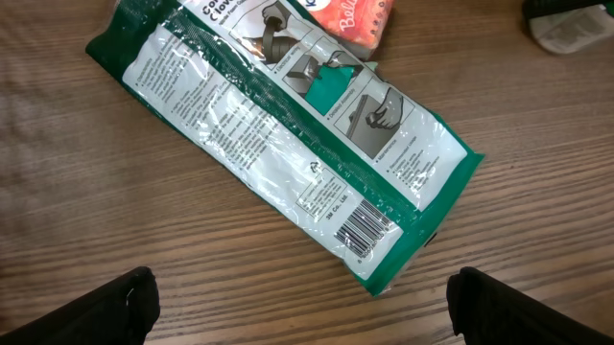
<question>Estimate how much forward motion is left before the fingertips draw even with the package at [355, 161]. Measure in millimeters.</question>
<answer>About 135 millimeters</answer>
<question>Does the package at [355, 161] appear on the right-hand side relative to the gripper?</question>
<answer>Yes</answer>
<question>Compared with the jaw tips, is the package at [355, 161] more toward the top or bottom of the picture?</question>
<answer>Top</answer>
